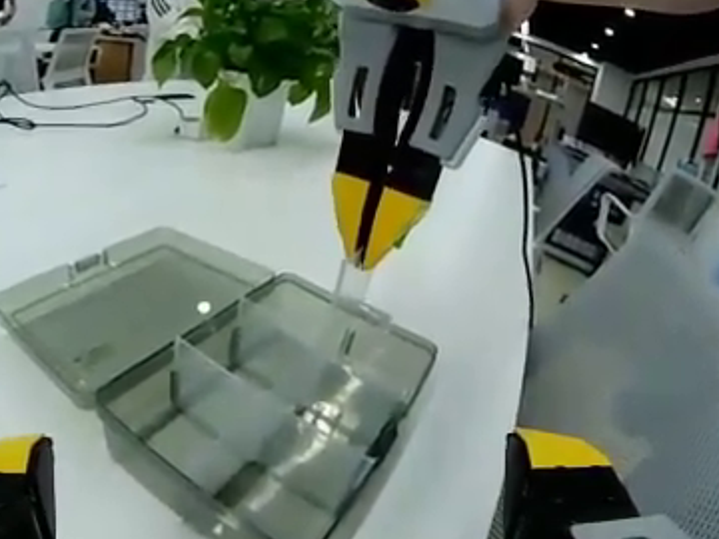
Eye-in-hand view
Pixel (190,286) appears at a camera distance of 27 centimetres.
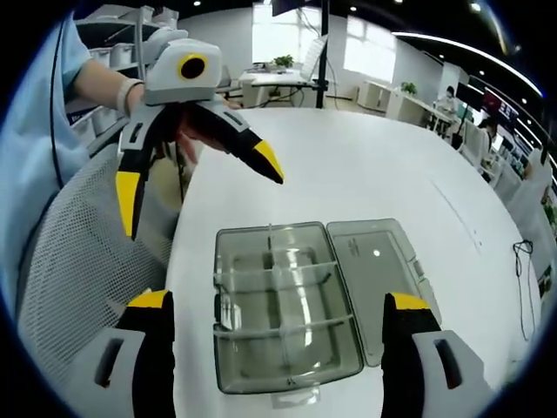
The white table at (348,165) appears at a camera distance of 36 centimetres.
